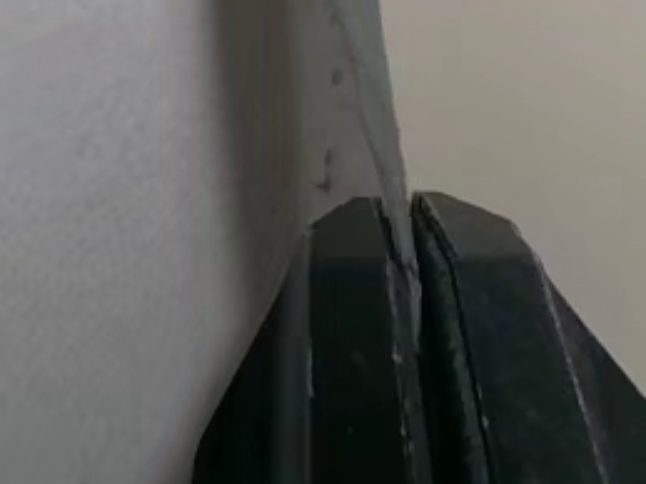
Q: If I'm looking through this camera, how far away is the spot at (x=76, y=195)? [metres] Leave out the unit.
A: 0.106
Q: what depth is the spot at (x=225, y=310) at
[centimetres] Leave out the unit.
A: 10.0
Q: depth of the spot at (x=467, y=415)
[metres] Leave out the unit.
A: 0.065
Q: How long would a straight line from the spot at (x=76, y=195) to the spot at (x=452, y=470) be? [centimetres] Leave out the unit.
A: 5.7
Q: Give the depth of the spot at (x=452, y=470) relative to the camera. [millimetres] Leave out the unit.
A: 65
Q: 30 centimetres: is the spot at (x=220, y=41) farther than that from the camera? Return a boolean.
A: false
